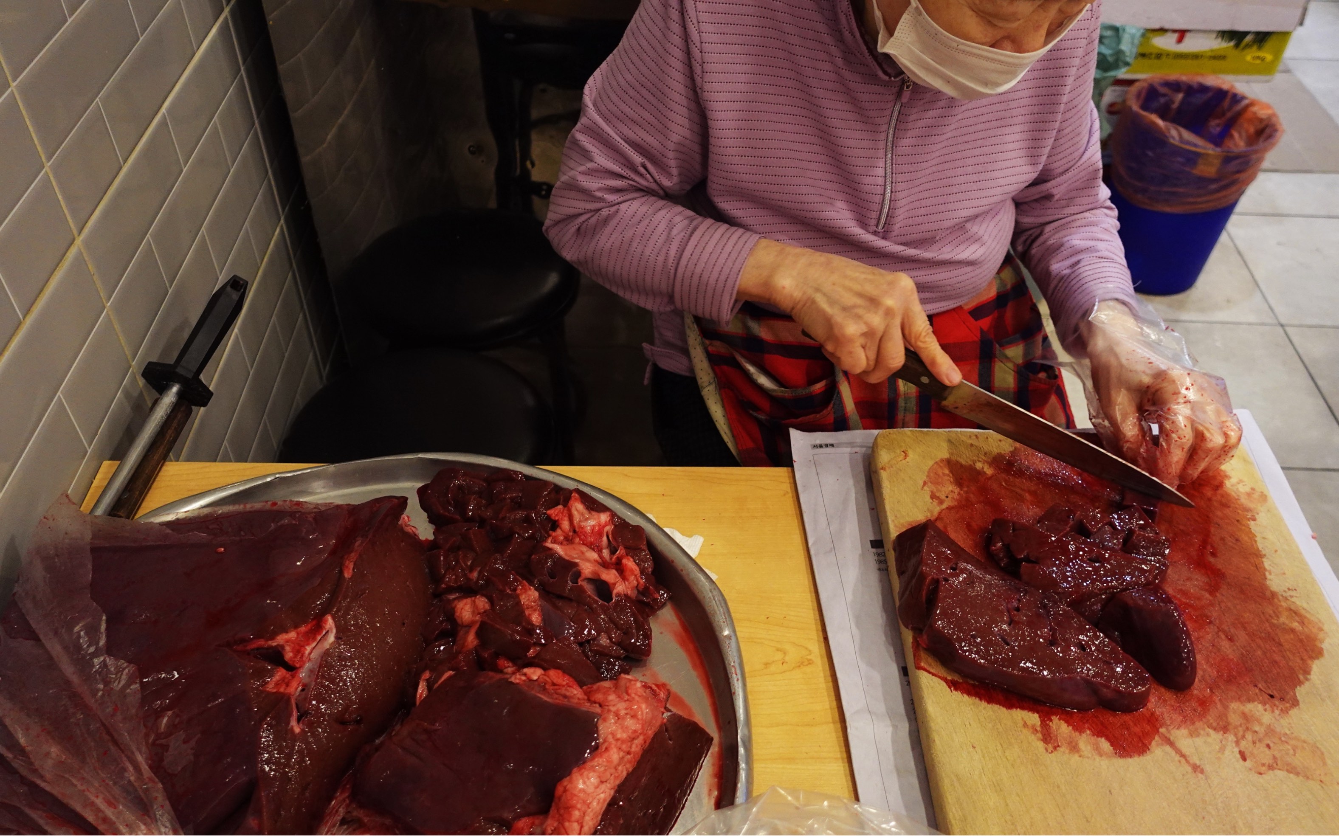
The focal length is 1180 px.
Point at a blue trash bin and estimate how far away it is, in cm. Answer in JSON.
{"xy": [1184, 172], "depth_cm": 158.4}
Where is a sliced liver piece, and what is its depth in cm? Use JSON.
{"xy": [1007, 630], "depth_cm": 67.7}
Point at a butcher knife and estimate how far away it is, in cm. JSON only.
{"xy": [1033, 432], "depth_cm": 77.4}
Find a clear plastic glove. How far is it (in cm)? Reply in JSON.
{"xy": [1153, 395], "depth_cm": 81.2}
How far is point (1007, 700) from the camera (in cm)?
66.8
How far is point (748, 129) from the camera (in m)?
0.827
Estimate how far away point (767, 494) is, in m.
0.782
